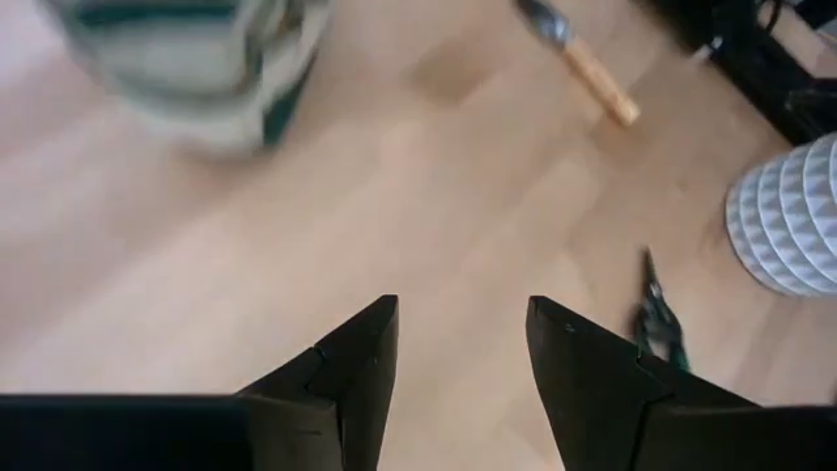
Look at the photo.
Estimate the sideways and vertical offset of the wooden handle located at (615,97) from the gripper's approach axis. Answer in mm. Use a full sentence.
To center the wooden handle located at (615,97) on the tool axis, the gripper moves 163 millimetres right and 46 millimetres up.
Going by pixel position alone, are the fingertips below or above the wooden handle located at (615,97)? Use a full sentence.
The fingertips appear below the wooden handle located at (615,97) in the image.
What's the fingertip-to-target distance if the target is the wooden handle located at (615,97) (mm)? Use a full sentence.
Right now, the wooden handle located at (615,97) is 350 millimetres from the gripper tips.
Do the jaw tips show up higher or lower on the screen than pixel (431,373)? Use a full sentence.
In the image, the jaw tips appear higher than pixel (431,373).
